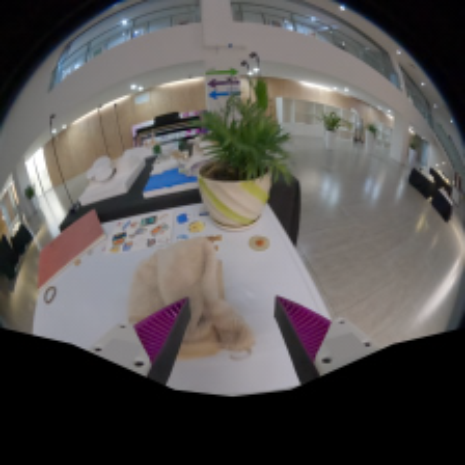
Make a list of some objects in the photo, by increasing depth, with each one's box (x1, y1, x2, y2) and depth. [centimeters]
round wooden coaster: [249, 237, 270, 251]; 43.0 cm
potted green plant: [197, 81, 291, 230]; 44.5 cm
sticker sheet: [106, 212, 172, 253]; 48.7 cm
blue mat: [143, 168, 197, 191]; 75.3 cm
white pillow: [87, 156, 114, 183]; 76.1 cm
potted green plant: [318, 112, 351, 149]; 358.3 cm
potted green plant: [365, 122, 378, 154]; 381.8 cm

